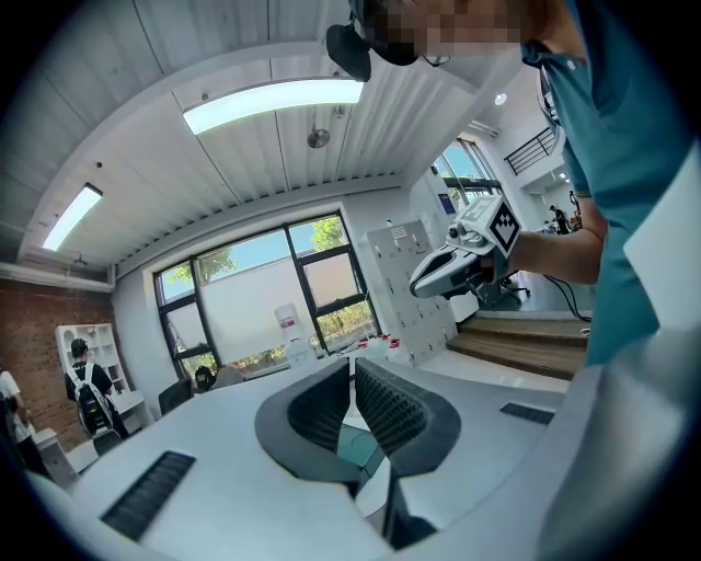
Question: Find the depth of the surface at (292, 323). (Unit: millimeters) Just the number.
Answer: 2268

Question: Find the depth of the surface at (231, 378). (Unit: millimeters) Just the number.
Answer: 2079

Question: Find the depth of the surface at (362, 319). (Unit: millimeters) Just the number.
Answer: 3235

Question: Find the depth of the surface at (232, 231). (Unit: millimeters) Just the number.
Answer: 2557

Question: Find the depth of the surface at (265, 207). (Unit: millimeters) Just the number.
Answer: 2621

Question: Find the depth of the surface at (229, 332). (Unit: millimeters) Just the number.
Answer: 2601

